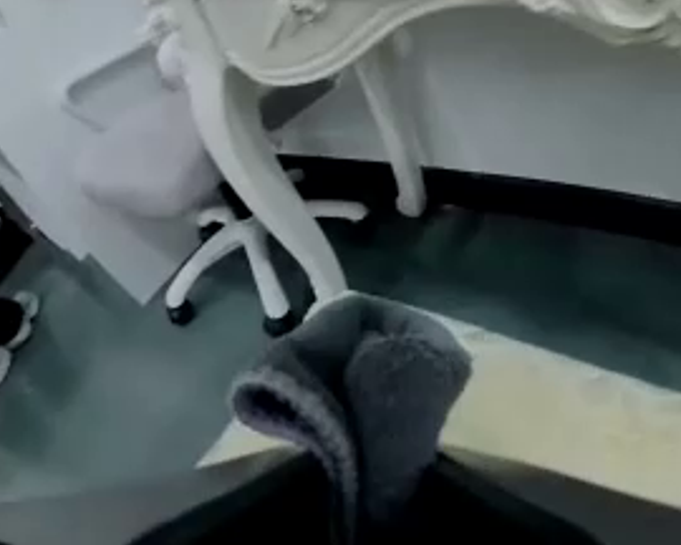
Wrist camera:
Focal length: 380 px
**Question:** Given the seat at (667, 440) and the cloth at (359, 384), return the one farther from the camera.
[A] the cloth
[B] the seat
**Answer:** [B]

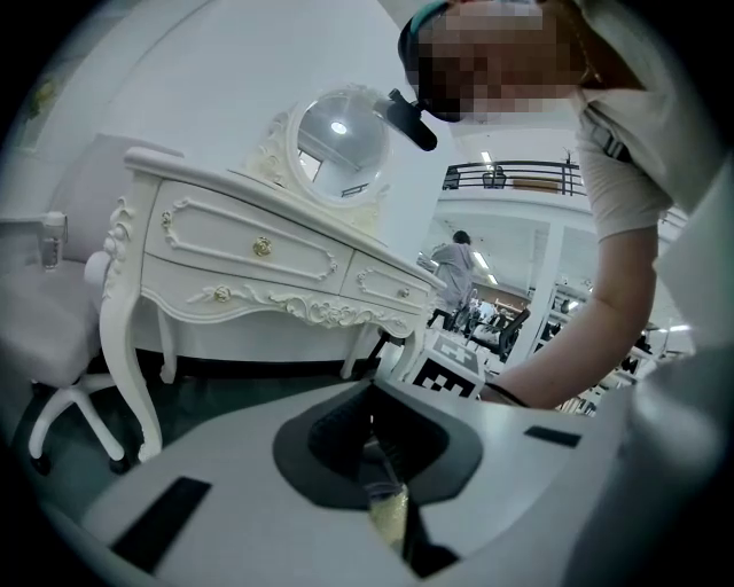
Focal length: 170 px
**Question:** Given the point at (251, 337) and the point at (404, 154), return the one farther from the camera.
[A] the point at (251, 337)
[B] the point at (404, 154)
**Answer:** [B]

